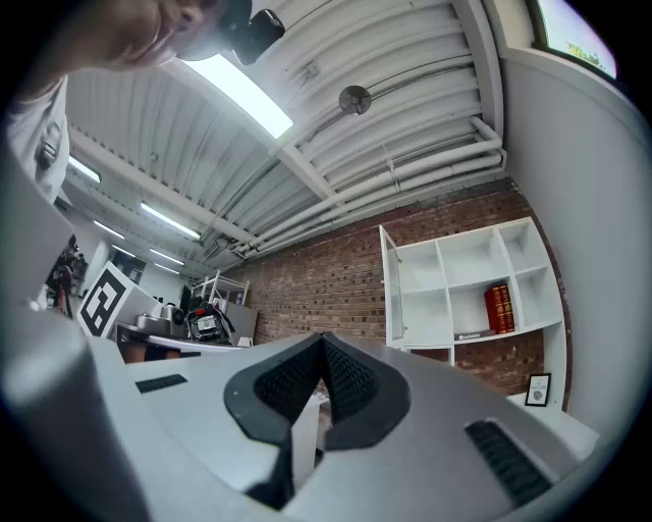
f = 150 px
Q: How far apart are the point at (264, 157) and the point at (237, 334) in real space, point to point?
A: 7.7 ft
Q: Can you tell me which is farther away, the point at (411, 137) or the point at (264, 157)?
A: the point at (264, 157)
Q: Give the depth of the point at (347, 177) relative to the camera.
A: 5.4 ft
Q: What depth would a depth sensor at the camera report for the point at (237, 334)?
A: 6.3 ft
Q: Compute the depth of the point at (208, 265) in camera coordinates.
A: 14.2 ft
Q: From the camera, how far is the point at (296, 230)?
A: 6.6 ft
Q: What is the distance between the camera and the point at (381, 294)?
A: 4.3 ft
